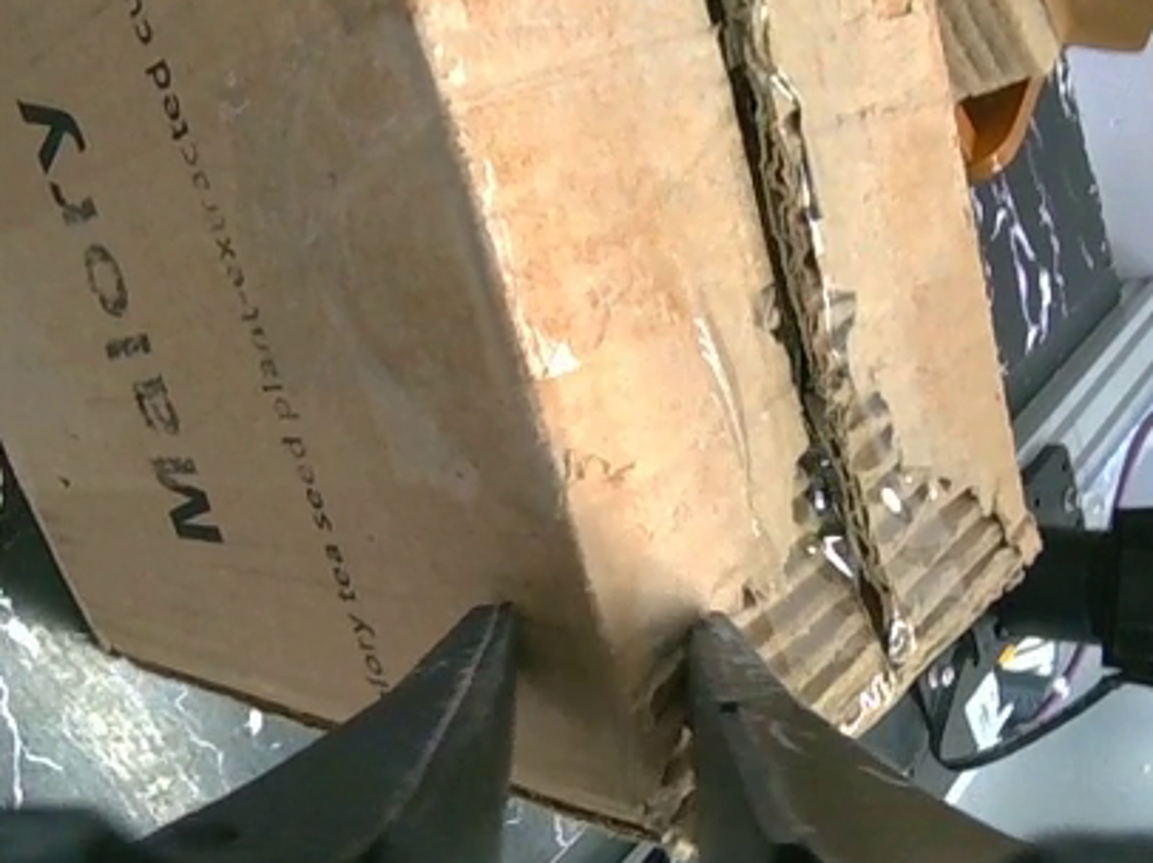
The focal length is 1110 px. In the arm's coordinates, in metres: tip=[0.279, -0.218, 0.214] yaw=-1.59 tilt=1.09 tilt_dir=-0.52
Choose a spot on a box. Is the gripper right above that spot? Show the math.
Box: pixel (376, 282)
Going straight down, the gripper lands at: (597, 633)
Gap right in the image: about -0.030 m
Gap up in the image: about 0.044 m
Image right, in the arm's axes = (cos(yaw), sin(yaw)) = (cos(-1.59), sin(-1.59)) = (-0.019, -1.000)
Image up, in the arm's axes = (-sin(yaw), cos(yaw)) = (1.000, -0.019)
Move = gap right * image right + gap up * image up = -0.030 * (-0.019, -1.000) + 0.044 * (1.000, -0.019) = (0.045, 0.029) m
Goal = tip + move = (0.279, -0.218) + (0.045, 0.029) = (0.324, -0.189) m
Length of the move = sqrt(0.045^2 + 0.029^2) = 0.054 m
Lined up (within 0.02 m)? 0.054 >= 0.02, so no
